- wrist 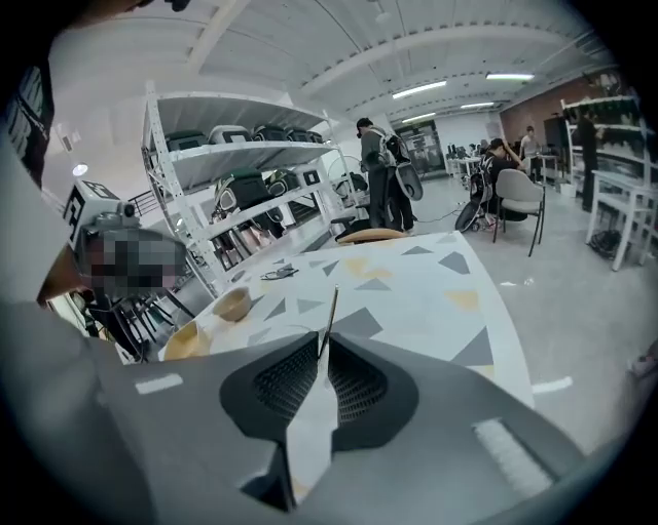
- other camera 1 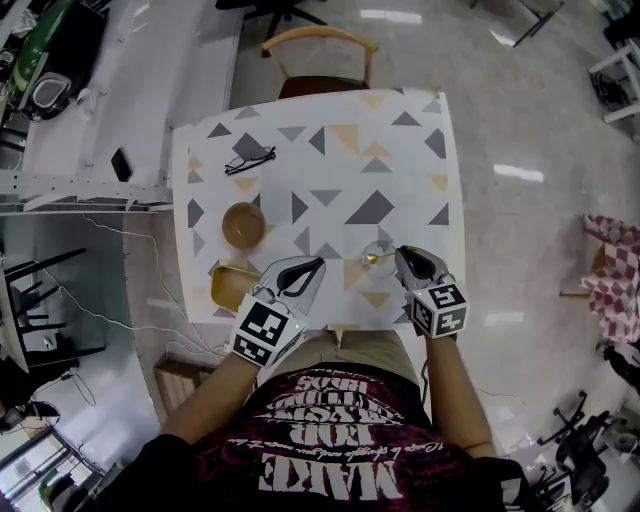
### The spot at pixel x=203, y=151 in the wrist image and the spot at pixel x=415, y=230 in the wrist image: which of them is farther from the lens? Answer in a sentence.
Of the two, the spot at pixel x=203, y=151 in the wrist image and the spot at pixel x=415, y=230 in the wrist image, the farther is the spot at pixel x=415, y=230 in the wrist image.

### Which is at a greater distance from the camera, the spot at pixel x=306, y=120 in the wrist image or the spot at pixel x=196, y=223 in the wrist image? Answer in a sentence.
Given the spot at pixel x=306, y=120 in the wrist image and the spot at pixel x=196, y=223 in the wrist image, the farther one from the lens is the spot at pixel x=306, y=120 in the wrist image.

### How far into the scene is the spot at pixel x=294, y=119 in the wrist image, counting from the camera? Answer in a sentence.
The range from the camera to the spot at pixel x=294, y=119 in the wrist image is 1.33 metres.

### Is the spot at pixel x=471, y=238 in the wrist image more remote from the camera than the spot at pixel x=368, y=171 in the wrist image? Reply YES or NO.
YES

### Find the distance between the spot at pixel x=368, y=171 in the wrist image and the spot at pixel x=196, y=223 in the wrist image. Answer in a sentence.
distance from the spot at pixel x=368, y=171 in the wrist image to the spot at pixel x=196, y=223 in the wrist image is roughly 1.20 metres

